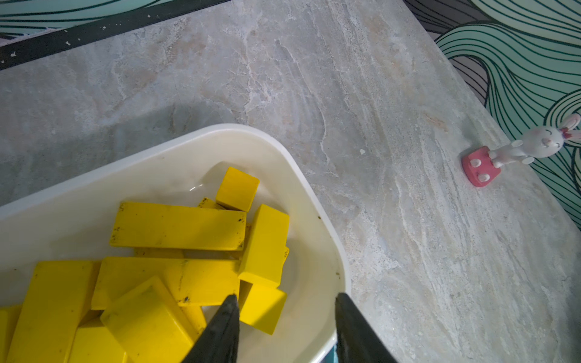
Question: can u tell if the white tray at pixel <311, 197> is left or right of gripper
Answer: Right.

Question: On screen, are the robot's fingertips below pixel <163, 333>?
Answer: No.

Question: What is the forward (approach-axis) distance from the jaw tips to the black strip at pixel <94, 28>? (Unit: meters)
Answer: 0.199 meters.

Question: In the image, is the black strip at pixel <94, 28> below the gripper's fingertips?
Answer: No.

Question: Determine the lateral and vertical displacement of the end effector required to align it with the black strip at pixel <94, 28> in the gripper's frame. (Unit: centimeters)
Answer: Left: 20.1 centimeters and up: 12.9 centimeters.

